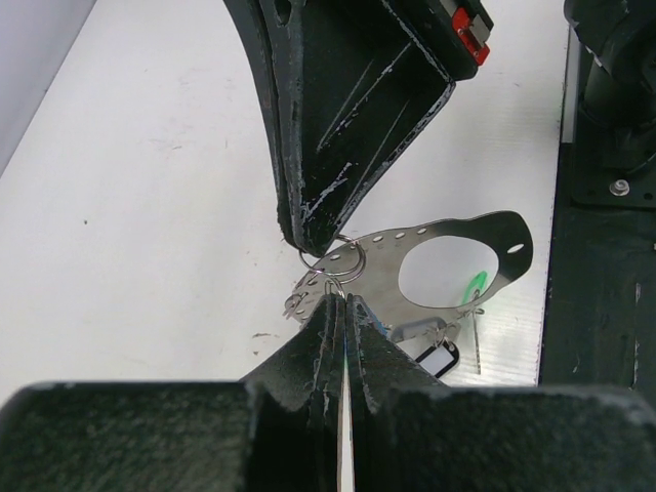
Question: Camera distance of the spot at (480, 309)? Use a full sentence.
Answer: The estimated depth of the spot at (480, 309) from the camera is 35.0cm.

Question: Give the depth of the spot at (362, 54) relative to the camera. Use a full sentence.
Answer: The z-distance from the camera to the spot at (362, 54) is 15.5cm.

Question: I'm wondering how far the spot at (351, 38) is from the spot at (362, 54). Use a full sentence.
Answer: The direct distance between the spot at (362, 54) and the spot at (351, 38) works out to 0.7cm.

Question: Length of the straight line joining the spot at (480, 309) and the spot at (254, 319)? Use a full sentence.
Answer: A string stretched from the spot at (480, 309) to the spot at (254, 319) would measure 20.0cm.

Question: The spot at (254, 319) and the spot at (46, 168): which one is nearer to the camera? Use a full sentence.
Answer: In this photo, of the spot at (254, 319) and the spot at (46, 168), the one closer to the camera is the spot at (254, 319).

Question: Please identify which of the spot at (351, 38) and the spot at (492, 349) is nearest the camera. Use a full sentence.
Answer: In the depth comparison of the spot at (351, 38) and the spot at (492, 349), the closer one is the spot at (351, 38).

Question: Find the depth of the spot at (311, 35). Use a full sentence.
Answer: The camera sees the spot at (311, 35) at a depth of 14.3cm.

